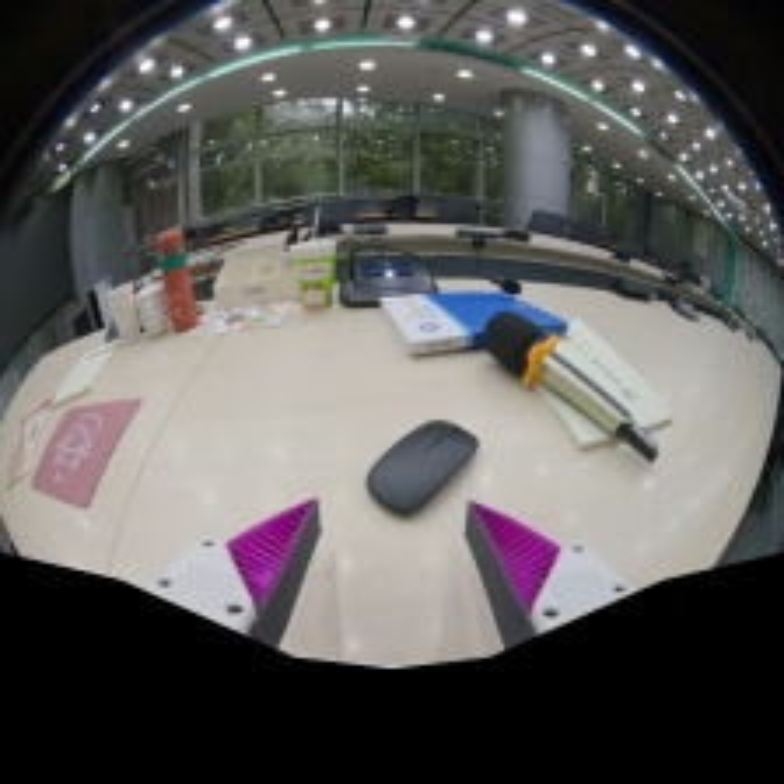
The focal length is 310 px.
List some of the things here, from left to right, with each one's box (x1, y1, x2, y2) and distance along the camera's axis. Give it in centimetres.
1. white mug: [136, 284, 168, 340]; 48.7 cm
2. red bottle: [158, 228, 200, 332]; 50.3 cm
3. white paper sheet: [189, 301, 290, 336]; 56.1 cm
4. beige box: [214, 248, 298, 312]; 63.7 cm
5. green and white cup: [290, 238, 336, 312]; 50.4 cm
6. black computer mouse: [368, 420, 480, 514]; 25.2 cm
7. blue and white book: [382, 294, 567, 354]; 45.8 cm
8. black microphone: [483, 312, 658, 462]; 35.0 cm
9. white paper sheet: [536, 318, 672, 448]; 45.2 cm

